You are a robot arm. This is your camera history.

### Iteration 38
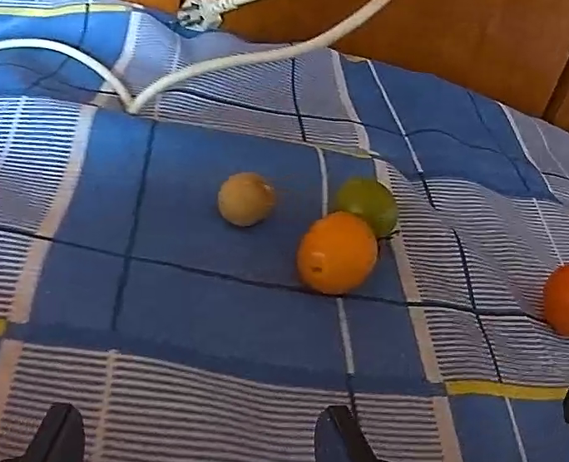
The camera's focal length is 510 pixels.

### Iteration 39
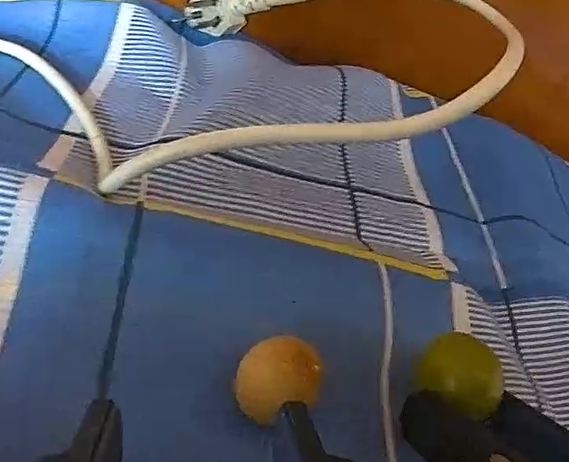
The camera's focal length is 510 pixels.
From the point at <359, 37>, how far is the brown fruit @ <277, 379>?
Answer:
Roughly 246 mm
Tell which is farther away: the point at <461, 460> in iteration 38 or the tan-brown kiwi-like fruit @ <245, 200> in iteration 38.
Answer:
The tan-brown kiwi-like fruit @ <245, 200> in iteration 38
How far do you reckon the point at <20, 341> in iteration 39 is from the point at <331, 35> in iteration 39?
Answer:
Roughly 261 mm
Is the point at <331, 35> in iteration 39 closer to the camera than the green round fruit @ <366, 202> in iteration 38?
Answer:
No
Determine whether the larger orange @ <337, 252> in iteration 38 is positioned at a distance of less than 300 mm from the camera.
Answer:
Yes
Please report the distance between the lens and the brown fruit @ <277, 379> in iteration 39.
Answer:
Roughly 139 mm
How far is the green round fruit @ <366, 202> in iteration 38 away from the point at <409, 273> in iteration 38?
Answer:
Roughly 43 mm
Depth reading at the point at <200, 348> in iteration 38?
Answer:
Roughly 188 mm
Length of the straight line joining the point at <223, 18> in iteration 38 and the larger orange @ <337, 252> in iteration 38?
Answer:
Roughly 274 mm
